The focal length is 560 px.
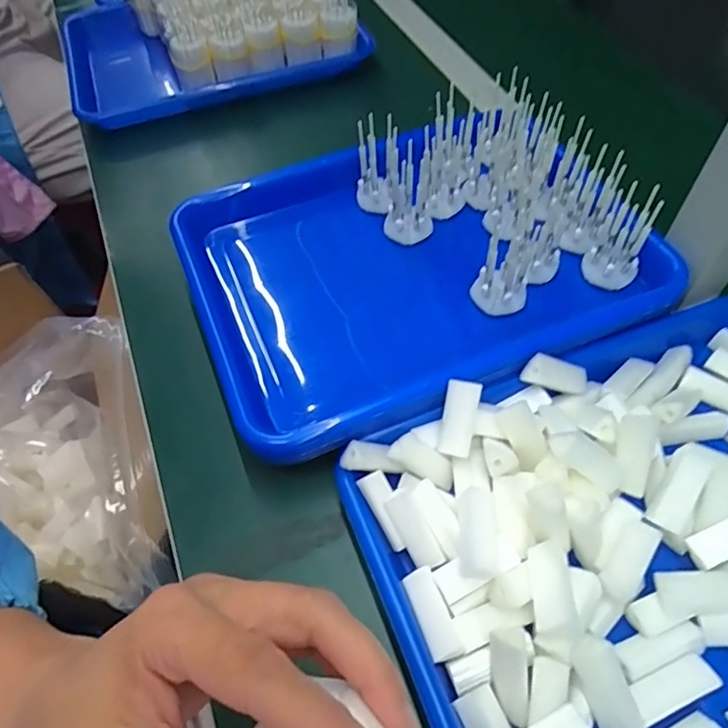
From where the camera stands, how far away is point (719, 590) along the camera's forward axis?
29.6 centimetres

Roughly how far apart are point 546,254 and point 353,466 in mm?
218

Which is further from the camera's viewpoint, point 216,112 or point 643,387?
point 216,112

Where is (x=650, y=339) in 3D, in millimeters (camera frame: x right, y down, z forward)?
(204, -17, 397)

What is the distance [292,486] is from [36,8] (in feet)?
3.95

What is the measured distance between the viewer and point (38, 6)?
3.534 ft

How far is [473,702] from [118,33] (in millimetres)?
814

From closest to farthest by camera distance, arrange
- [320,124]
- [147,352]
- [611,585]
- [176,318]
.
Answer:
1. [611,585]
2. [147,352]
3. [176,318]
4. [320,124]

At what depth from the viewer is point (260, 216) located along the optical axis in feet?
1.58

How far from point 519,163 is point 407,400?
0.23m

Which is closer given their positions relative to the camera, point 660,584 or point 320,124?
point 660,584

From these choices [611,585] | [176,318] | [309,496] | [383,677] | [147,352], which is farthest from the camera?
[176,318]

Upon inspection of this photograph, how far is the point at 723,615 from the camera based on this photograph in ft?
0.96

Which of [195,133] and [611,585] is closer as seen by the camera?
[611,585]

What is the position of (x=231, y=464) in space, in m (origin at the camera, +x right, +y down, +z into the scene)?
(-0.102, 0.078, 0.431)

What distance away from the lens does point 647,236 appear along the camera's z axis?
39.1cm

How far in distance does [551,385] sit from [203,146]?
0.46 metres

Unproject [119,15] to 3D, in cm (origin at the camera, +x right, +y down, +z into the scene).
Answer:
(-31.1, -44.2, 70.7)

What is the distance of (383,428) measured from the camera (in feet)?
1.17

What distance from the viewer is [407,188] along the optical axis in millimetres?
433

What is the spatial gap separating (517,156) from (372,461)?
285 mm

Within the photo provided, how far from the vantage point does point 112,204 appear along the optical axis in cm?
58.3

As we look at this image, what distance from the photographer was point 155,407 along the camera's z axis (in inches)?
16.54
